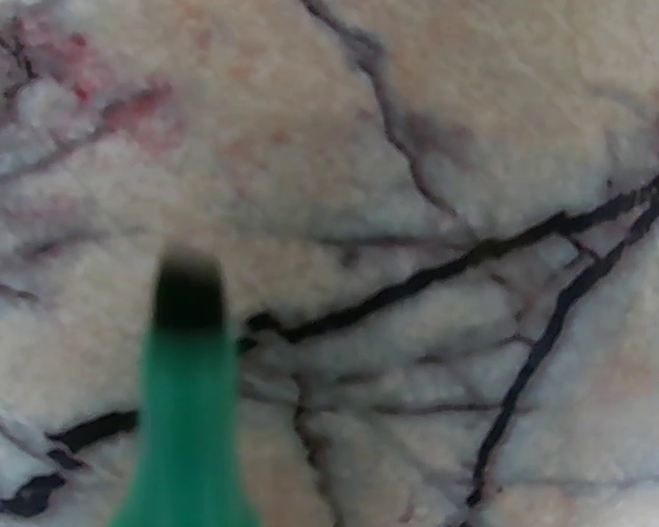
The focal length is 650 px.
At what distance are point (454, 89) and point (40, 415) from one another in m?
0.09

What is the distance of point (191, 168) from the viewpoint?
0.314 ft

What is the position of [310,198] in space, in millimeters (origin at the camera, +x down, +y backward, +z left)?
(-10, -98, 3)

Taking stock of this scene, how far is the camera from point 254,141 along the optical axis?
0.10 m

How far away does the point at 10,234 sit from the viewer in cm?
9.3

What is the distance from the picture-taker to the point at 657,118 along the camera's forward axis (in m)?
0.11

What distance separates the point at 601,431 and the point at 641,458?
13 mm

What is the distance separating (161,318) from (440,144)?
5.1 cm

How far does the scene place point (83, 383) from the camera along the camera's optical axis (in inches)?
3.76

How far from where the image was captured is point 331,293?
0.327ft

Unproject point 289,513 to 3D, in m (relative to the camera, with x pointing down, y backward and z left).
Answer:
(0.041, -0.101, 0.005)

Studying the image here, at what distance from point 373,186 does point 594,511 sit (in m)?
0.07

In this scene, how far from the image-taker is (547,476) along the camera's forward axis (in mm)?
107

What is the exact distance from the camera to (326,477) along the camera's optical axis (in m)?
0.10

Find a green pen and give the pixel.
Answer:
(183,475)
